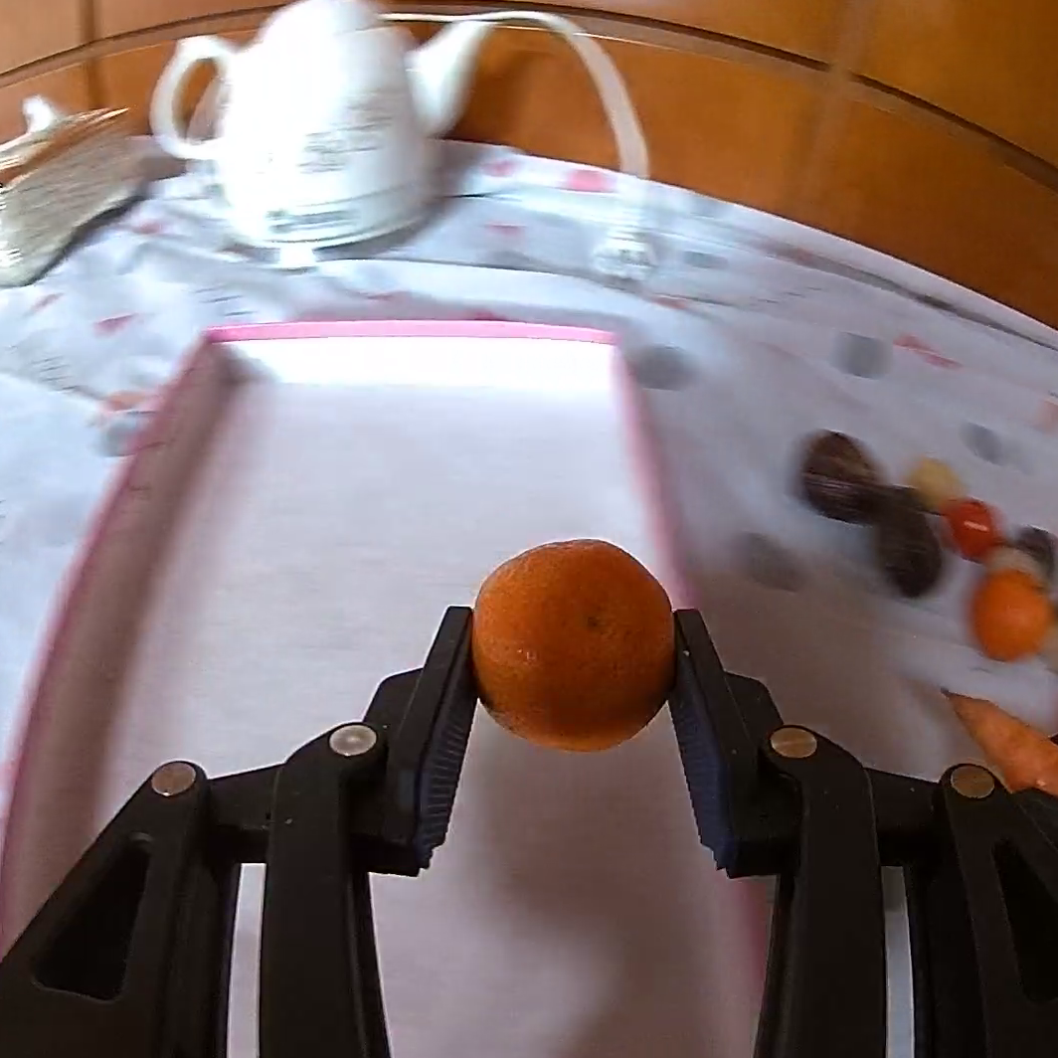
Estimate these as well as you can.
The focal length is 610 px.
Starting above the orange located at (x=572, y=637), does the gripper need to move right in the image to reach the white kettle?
no
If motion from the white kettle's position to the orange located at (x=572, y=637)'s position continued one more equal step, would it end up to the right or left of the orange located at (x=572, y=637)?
right
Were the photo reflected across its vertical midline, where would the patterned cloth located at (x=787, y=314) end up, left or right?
left
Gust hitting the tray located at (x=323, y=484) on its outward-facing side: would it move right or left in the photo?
right
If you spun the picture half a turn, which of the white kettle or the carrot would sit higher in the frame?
the carrot
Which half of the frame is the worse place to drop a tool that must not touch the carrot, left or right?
right
